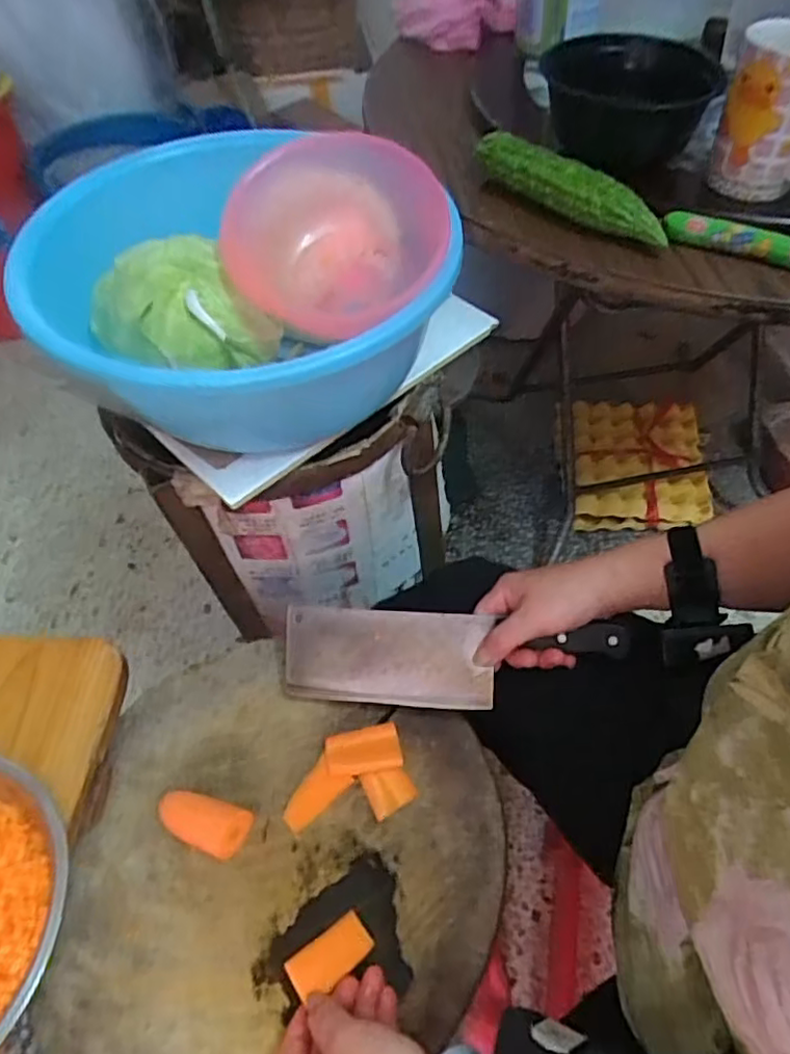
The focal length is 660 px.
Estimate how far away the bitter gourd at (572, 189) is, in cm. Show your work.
Edge pixels: (477, 147), (667, 237)
Real size ≈ 21.3 cm
Size in pixels = √((667 − 477)² + (237 − 147)²) = 210 px
Depth = focal length × real size ÷ size in pixels = 660 × 21.3 ÷ 210 = 66.9 cm
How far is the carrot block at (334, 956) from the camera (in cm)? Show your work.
Edge pixels: (293, 988), (367, 930)
Real size ≈ 6.8 cm
Size in pixels = √((367 − 293)² + (988 − 930)²) = 94 px
Depth = focal length × real size ÷ size in pixels = 660 × 6.8 ÷ 94 = 47.7 cm
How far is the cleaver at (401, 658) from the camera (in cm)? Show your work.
Edge pixels: (283, 660), (494, 671)
Real size ≈ 18.0 cm
Size in pixels = √((494 − 283)² + (671 − 660)²) = 211 px
Depth = focal length × real size ÷ size in pixels = 660 × 18.0 ÷ 211 = 56.3 cm
